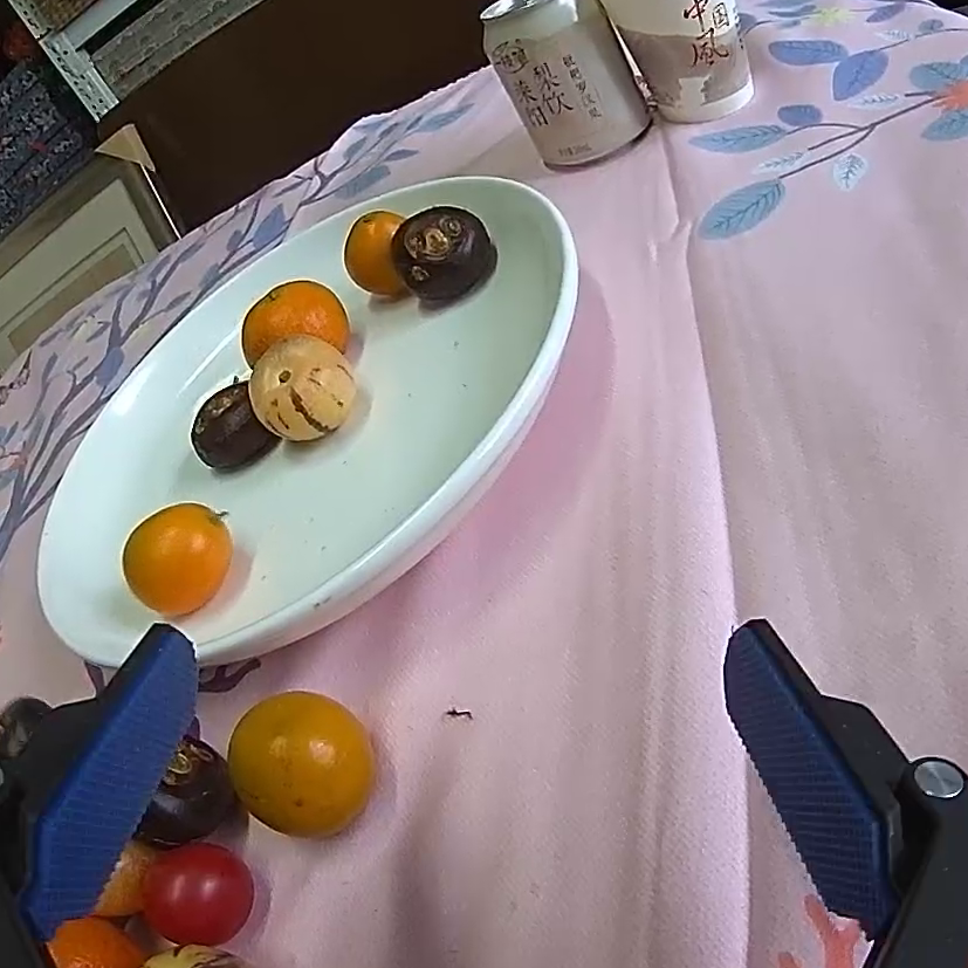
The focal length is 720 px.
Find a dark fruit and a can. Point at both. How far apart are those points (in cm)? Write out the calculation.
Dark fruit: at (443, 251), depth ≈ 28.8 cm
Can: at (560, 61), depth ≈ 31.0 cm
Offset in the image plane ≈ 11.7 cm
Depth offset = 31.0 − 28.8 = 2.2 cm
Total distance = √(offset in the image plane² + depth offset²) = √(11.7² + 2.2²) = 11.9 cm
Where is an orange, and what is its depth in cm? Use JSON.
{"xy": [176, 557], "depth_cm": 22.2}
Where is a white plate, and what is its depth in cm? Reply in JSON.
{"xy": [325, 521], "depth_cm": 24.4}
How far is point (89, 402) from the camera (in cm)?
45.3
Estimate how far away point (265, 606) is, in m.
0.226
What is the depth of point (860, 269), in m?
0.200
